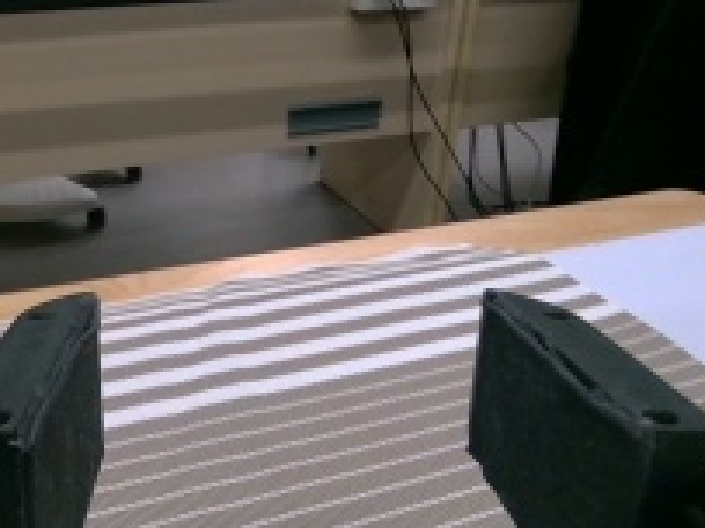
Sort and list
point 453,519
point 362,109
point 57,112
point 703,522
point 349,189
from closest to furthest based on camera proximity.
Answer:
point 703,522, point 453,519, point 57,112, point 362,109, point 349,189

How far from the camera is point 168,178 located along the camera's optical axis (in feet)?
7.115

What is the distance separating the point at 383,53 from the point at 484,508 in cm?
135.8

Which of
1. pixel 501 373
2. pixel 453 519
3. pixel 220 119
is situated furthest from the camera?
pixel 220 119

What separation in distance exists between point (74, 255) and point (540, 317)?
5.714 feet

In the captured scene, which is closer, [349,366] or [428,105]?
[349,366]

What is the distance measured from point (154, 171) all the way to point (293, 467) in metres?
2.016

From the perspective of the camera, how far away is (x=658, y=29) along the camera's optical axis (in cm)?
137.1

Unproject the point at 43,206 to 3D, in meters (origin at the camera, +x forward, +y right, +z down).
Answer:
(1.753, -0.755, -0.143)

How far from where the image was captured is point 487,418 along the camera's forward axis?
0.104 m

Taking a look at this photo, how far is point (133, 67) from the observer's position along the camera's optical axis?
134.4 centimetres

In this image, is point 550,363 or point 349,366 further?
point 349,366

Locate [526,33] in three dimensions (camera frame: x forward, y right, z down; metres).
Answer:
(1.713, 0.353, -0.485)

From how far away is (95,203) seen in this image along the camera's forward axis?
5.957 ft

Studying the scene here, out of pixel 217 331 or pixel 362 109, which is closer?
pixel 217 331

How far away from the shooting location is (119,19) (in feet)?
4.243

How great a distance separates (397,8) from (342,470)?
4.375 feet

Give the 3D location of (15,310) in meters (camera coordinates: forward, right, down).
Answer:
(0.441, -0.210, 0.029)

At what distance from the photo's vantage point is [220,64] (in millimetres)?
1418

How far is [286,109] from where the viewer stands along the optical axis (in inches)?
60.14

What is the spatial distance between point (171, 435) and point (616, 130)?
129.3 cm

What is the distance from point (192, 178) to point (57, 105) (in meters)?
0.871

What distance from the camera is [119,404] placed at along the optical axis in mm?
340
